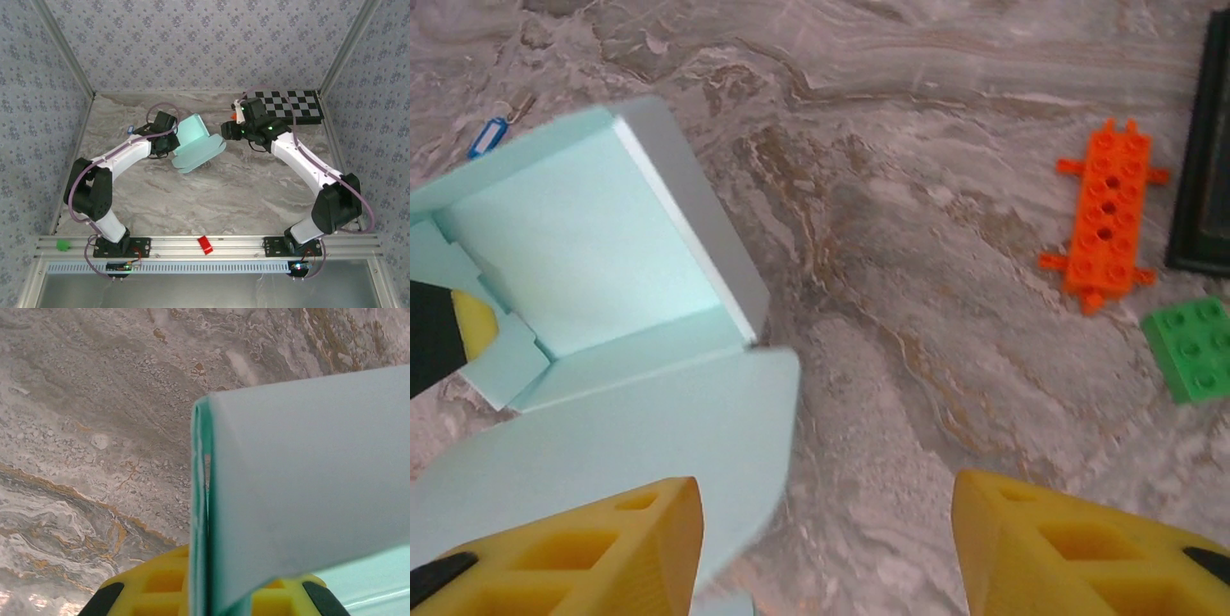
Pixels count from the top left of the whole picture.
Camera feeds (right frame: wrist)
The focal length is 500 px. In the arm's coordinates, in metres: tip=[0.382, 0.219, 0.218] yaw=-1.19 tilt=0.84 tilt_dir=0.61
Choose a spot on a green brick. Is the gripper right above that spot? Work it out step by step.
Green brick: pixel (1192, 346)
Where the gripper would land: (915, 500)
Error right in the picture ≈ 0.142 m
Error up in the picture ≈ 0.068 m
Picture right, in the arm's axes = (cos(yaw), sin(yaw)) = (cos(-1.19), sin(-1.19)) = (0.372, -0.928)
Picture up, in the arm's axes = (-sin(yaw), cos(yaw)) = (0.928, 0.372)
Move = error right × picture right + error up × picture up = 0.142 × (0.372, -0.928) + 0.068 × (0.928, 0.372) = (0.116, -0.106) m
Target = tip + move = (0.382, 0.219) + (0.116, -0.106) = (0.498, 0.113) m
Length of the move = √(0.116² + (-0.106)²) = 0.157 m
Lined up (within 0.02 m)? 0.157 ≥ 0.02, so no
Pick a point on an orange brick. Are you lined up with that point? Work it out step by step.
Orange brick: pixel (1103, 211)
Where the gripper would land: (915, 500)
Error right in the picture ≈ 0.120 m
Error up in the picture ≈ 0.151 m
Picture right, in the arm's axes = (cos(yaw), sin(yaw)) = (cos(-1.19), sin(-1.19)) = (0.372, -0.928)
Picture up, in the arm's axes = (-sin(yaw), cos(yaw)) = (0.928, 0.372)
Move = error right × picture right + error up × picture up = 0.120 × (0.372, -0.928) + 0.151 × (0.928, 0.372) = (0.185, -0.055) m
Target = tip + move = (0.382, 0.219) + (0.185, -0.055) = (0.567, 0.164) m
Length of the move = √(0.185² + (-0.055)²) = 0.193 m
Lined up (within 0.02 m)? 0.193 ≥ 0.02, so no
